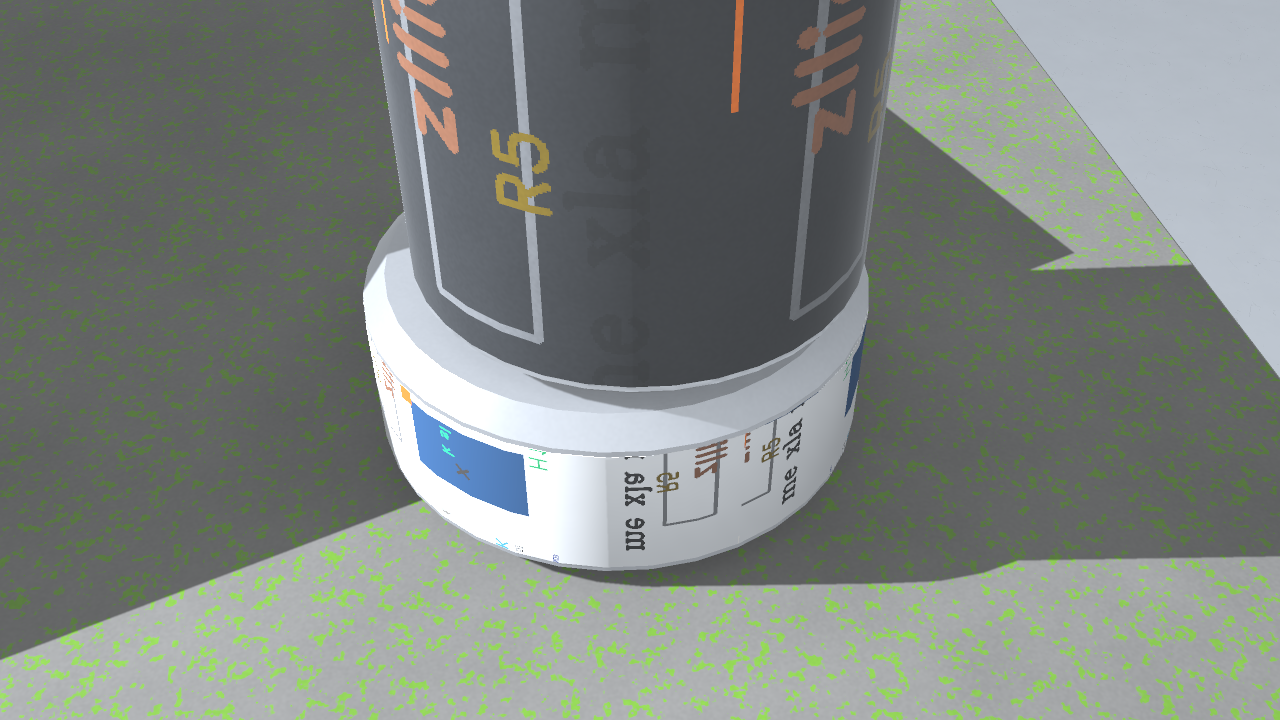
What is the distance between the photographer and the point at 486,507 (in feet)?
0.69

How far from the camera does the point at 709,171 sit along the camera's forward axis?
167 millimetres

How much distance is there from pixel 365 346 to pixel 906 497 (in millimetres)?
107

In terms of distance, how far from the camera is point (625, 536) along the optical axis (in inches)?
8.09

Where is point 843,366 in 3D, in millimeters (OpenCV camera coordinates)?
(32, 1, 208)

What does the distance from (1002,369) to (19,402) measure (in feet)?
0.60

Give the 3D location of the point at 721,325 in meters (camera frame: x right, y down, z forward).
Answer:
(0.011, -0.005, 0.185)

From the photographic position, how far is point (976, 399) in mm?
246

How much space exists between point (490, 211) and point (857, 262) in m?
0.06

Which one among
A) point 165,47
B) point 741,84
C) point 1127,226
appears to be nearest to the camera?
point 741,84

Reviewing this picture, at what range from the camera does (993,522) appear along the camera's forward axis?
0.734 feet

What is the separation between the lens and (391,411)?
0.22m

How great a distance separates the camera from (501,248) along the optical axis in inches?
7.07

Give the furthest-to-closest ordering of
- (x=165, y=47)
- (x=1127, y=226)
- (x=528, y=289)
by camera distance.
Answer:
(x=165, y=47) > (x=1127, y=226) > (x=528, y=289)

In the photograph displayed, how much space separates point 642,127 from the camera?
0.529 feet

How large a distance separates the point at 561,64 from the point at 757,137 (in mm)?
27

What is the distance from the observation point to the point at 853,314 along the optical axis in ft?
0.70

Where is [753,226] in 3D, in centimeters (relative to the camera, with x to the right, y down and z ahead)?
(1.5, -1.8, 17.5)

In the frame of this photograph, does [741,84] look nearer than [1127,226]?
Yes

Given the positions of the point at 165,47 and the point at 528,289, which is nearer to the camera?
the point at 528,289

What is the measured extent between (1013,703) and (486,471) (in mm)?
86

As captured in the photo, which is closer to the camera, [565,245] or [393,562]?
[565,245]

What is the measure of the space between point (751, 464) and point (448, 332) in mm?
51
